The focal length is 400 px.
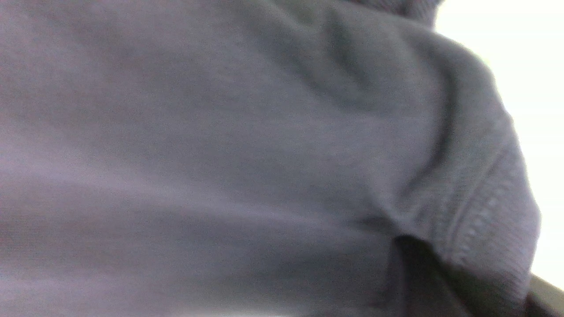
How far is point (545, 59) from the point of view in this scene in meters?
0.122

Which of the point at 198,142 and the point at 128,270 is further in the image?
the point at 128,270

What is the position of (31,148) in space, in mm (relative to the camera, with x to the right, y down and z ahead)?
(-74, -5, 116)

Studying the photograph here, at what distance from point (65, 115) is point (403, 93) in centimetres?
9.2

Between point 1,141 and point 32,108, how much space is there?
15 millimetres

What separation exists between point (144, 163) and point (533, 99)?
123 millimetres

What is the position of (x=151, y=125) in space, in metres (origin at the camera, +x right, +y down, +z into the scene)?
(-0.040, -0.012, 0.115)

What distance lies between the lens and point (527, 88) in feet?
0.412

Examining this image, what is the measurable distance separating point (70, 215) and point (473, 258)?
4.64 inches

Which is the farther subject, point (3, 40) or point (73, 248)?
point (73, 248)

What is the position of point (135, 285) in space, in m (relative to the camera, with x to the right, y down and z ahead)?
(-0.055, 0.043, 0.144)

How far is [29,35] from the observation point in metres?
0.102

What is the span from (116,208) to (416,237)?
9.2 cm

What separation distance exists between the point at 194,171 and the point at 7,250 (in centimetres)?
7.0

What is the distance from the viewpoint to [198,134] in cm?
11.7

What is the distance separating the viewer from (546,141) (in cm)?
13.3

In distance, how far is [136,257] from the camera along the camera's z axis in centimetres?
13.8

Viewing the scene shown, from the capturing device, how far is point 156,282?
0.143 m

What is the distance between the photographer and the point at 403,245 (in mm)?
106

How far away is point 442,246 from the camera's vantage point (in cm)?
8.8

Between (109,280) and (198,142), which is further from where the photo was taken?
(109,280)
